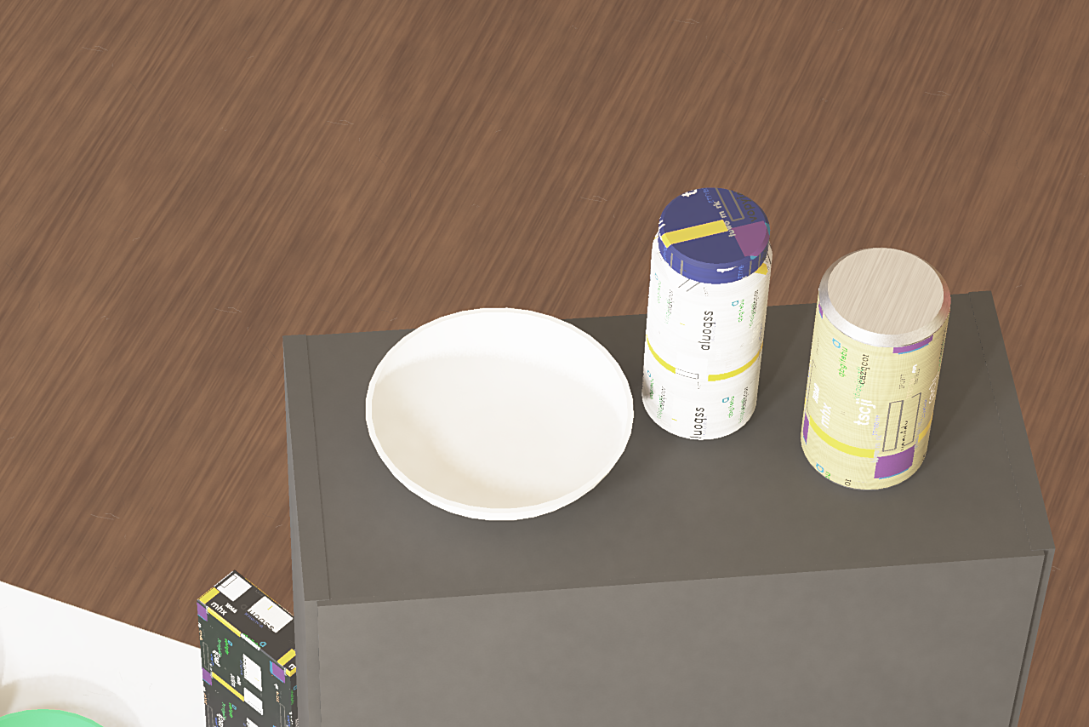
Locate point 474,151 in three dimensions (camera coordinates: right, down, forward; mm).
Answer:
(-72, -218, 3835)

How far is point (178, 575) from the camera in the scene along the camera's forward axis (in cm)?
346.9

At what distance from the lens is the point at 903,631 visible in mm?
1940

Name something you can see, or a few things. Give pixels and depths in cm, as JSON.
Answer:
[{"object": "can", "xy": [874, 368], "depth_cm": 184.9}, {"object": "bowl", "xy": [498, 413], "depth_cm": 194.9}]

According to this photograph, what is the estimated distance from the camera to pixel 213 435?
3.580m

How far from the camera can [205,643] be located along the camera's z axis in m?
2.439

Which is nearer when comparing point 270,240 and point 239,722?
point 239,722

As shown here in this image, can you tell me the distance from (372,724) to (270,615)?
18.11 inches

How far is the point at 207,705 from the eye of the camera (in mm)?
2496

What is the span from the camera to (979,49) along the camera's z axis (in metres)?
3.954

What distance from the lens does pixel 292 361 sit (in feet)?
6.473

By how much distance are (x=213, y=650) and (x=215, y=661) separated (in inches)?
0.42

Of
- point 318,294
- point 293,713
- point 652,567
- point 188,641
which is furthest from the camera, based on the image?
point 318,294

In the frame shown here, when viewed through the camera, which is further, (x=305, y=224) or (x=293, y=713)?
(x=305, y=224)

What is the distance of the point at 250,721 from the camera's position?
8.072 feet

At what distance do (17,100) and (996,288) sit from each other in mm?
1031

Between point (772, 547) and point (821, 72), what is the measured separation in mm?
2071

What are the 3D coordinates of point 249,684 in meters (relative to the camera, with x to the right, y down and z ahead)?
(-0.193, 0.209, 2.427)
